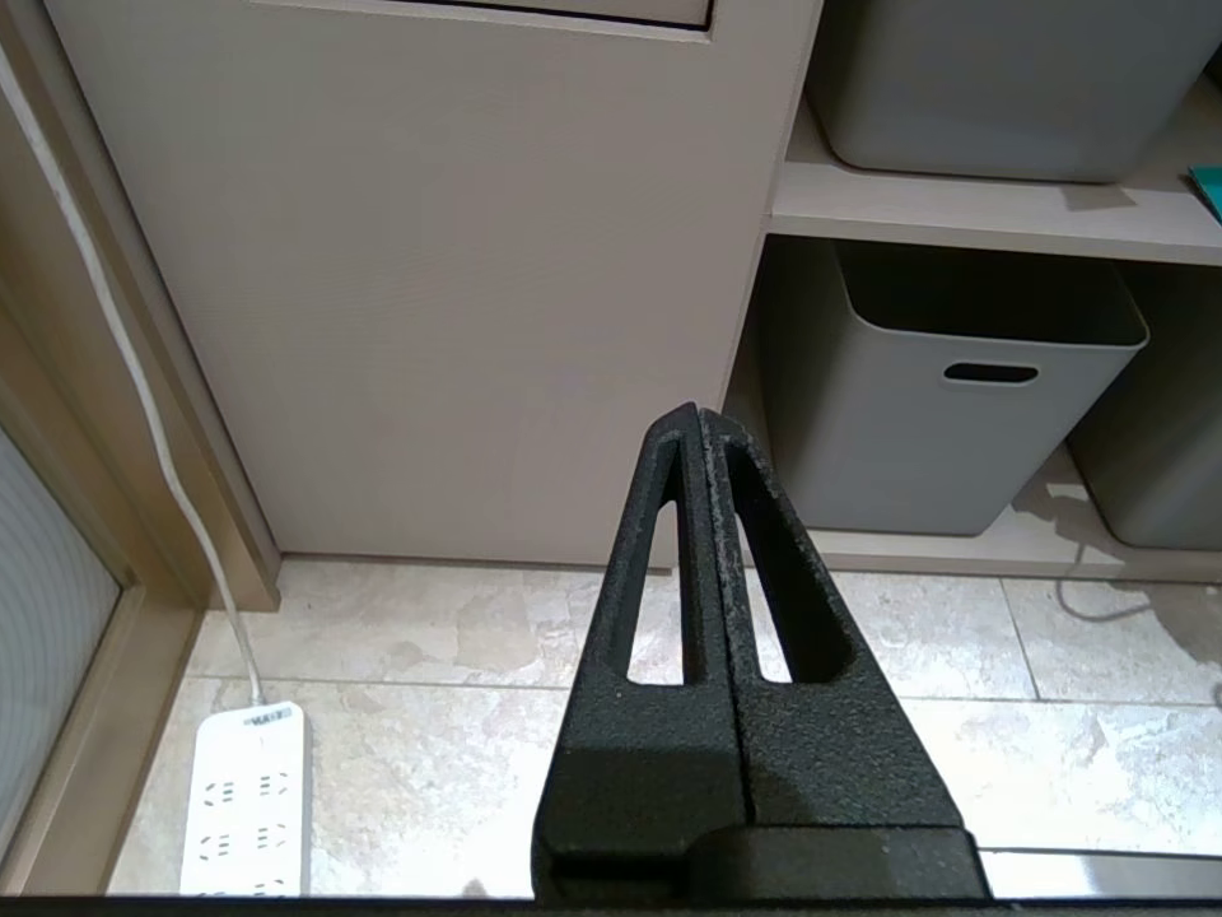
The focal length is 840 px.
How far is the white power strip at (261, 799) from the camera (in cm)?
72.6
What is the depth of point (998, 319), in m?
0.87
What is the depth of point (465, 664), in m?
0.84
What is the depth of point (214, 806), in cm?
71.3
